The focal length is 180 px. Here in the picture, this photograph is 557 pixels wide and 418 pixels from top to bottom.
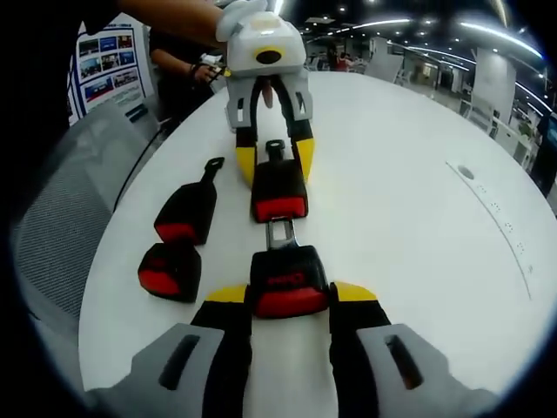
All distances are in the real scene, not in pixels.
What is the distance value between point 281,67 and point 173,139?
0.379 metres

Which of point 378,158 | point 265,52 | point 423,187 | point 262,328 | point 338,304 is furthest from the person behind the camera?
point 378,158

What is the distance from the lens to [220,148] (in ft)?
0.995

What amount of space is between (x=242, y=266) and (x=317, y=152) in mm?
190

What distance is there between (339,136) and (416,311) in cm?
28.3

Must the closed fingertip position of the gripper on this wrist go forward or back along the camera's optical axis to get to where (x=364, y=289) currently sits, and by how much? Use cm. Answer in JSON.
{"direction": "back", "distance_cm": 3.6}

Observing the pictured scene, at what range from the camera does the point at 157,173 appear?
10.87 inches

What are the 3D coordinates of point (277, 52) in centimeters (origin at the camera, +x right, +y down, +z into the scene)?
(-0.7, -14.5, 13.0)

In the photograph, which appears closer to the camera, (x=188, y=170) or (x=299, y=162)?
(x=299, y=162)

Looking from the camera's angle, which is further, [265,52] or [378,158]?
[378,158]

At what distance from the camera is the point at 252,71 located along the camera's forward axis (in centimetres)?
14.9

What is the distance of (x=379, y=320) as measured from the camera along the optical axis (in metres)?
0.061

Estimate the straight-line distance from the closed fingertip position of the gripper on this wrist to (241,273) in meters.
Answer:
0.042

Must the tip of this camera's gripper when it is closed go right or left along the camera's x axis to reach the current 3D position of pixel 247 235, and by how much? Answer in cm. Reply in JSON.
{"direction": "left", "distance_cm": 3.8}

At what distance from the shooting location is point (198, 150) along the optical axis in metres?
0.313

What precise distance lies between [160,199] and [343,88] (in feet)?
2.599

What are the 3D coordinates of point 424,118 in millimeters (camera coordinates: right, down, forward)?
(429, -265, 397)

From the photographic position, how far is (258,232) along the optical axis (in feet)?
0.547

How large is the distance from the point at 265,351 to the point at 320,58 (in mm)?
5410

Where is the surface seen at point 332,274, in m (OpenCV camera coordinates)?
(0.037, 0.053, 0.131)

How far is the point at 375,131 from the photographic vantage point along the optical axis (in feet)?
1.017

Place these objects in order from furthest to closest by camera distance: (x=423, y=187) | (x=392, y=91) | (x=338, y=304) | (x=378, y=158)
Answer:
(x=392, y=91) > (x=378, y=158) > (x=423, y=187) > (x=338, y=304)

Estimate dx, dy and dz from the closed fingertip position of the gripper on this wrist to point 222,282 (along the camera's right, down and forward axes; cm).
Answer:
(-5.4, 0.1, 0.8)

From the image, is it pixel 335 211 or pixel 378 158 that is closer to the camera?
pixel 335 211

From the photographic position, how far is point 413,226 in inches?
5.94

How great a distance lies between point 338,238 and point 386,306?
7.3cm

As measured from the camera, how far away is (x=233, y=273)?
0.455 ft
